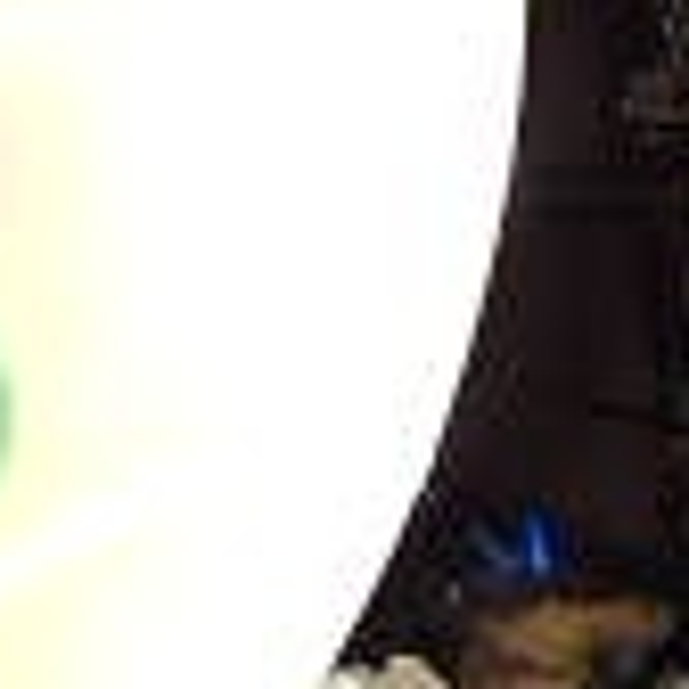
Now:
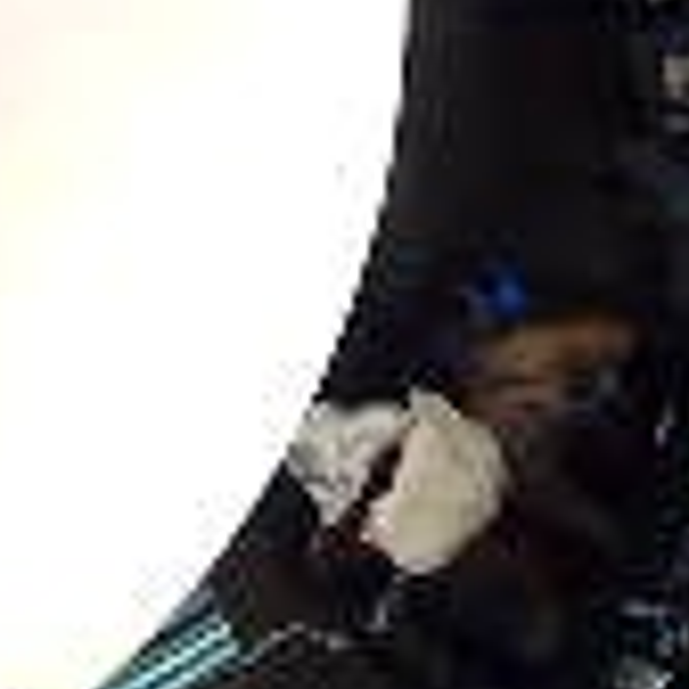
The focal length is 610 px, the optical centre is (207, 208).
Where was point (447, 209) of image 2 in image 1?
[473, 434]
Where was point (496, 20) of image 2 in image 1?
[558, 223]
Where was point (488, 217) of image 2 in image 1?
[518, 448]
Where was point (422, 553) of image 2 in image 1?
out of view
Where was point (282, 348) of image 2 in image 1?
out of view
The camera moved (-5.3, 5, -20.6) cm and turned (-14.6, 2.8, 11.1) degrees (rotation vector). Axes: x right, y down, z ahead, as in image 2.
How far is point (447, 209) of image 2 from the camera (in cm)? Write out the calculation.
Same point in image 1: (473, 434)
Lens distortion: too large to triangulate
Depth by eye: about 151.1 cm
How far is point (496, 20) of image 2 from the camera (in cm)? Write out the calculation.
Same point in image 1: (558, 223)
Lens distortion: too large to triangulate
Depth by eye: about 153.9 cm
